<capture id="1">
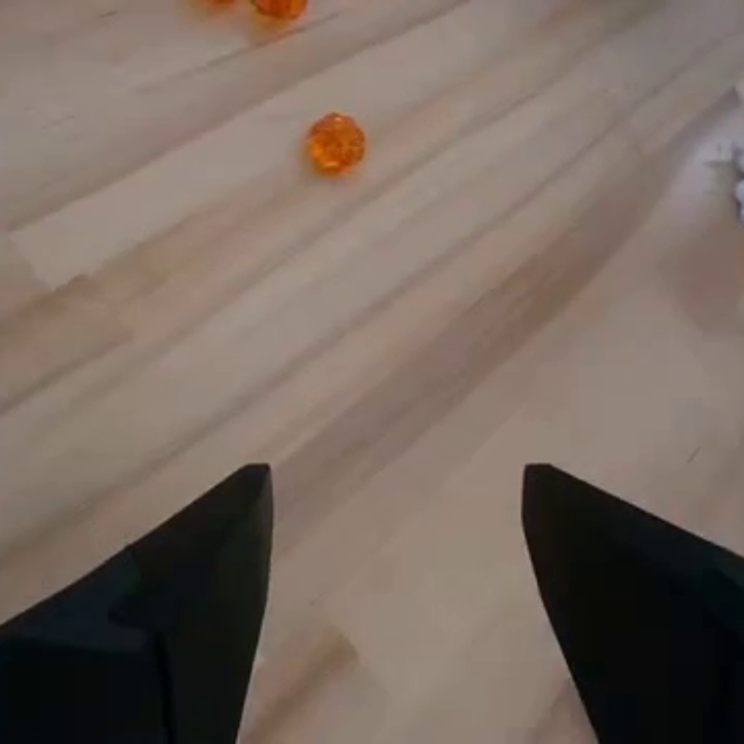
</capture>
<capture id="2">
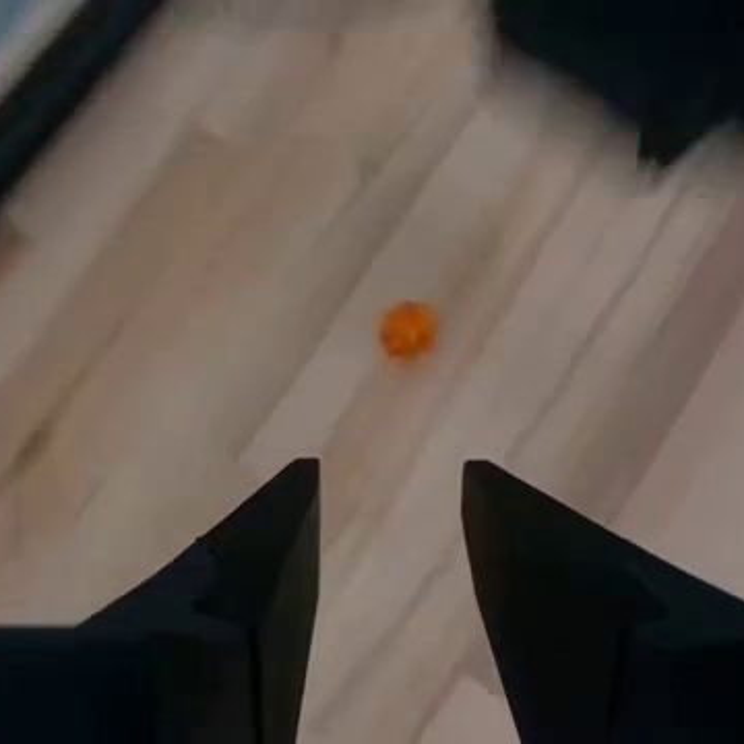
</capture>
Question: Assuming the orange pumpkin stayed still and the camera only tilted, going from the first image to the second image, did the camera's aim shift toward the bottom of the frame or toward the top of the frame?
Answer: toward the top of the frame

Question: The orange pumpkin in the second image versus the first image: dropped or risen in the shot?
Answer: dropped

